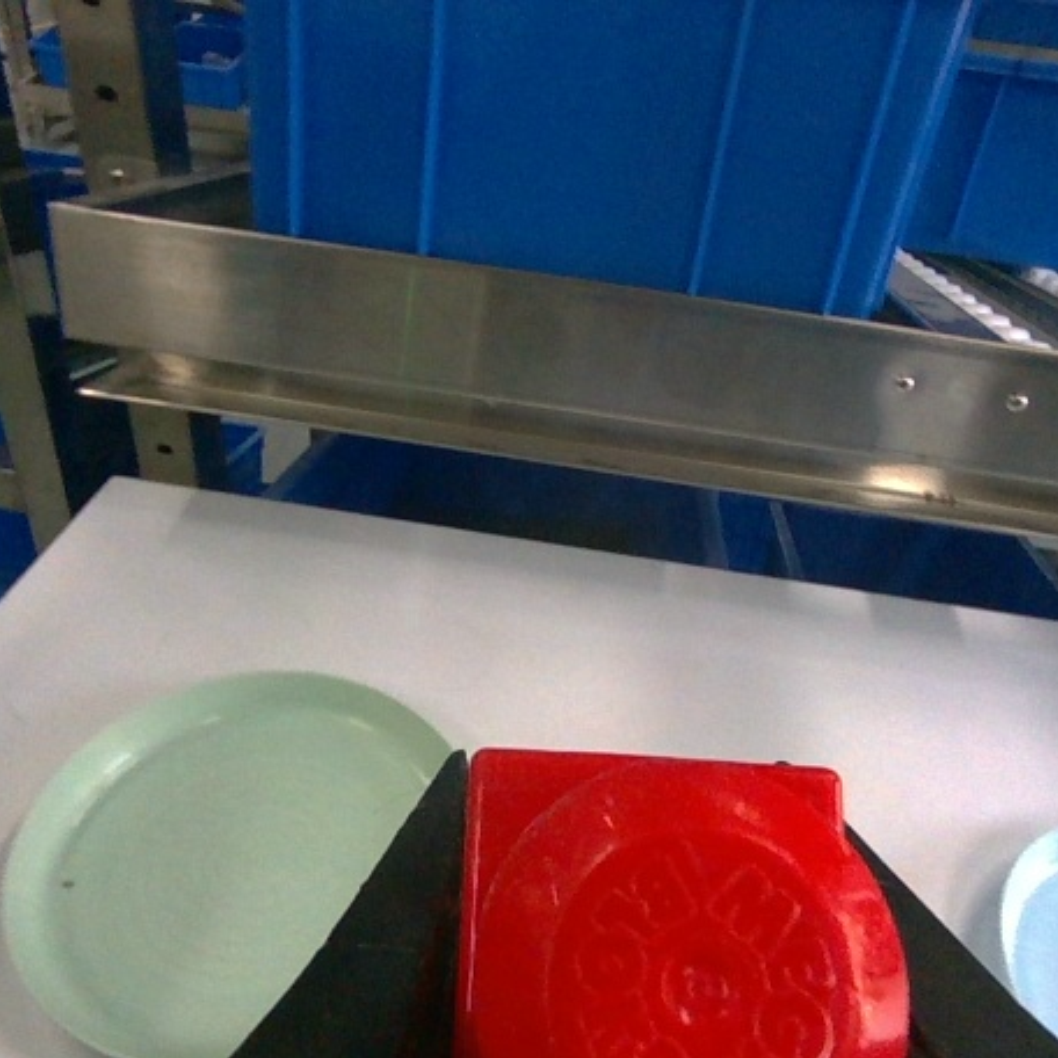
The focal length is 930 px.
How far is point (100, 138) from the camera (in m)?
0.572
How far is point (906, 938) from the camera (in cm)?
7.1
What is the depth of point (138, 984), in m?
0.340
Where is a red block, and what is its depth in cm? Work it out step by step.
Position in the image: (680, 938)
Edge pixels: (462, 930), (902, 953)
Apparent size = √((902 - 462)² + (953 - 930)²) = 441 px
Actual size ≈ 3.2 cm
Distance = focal length · actual size / apparent size = 930 · 3.2 / 441 = 6.7 cm
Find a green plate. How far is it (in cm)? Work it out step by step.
Position in the image: (184, 864)
Edge pixels: (69, 1031), (314, 676)
Apparent size = √((314 - 69)² + (1031 - 676)²) = 431 px
Actual size ≈ 18.1 cm
Distance = focal length · actual size / apparent size = 930 · 18.1 / 431 = 39.1 cm
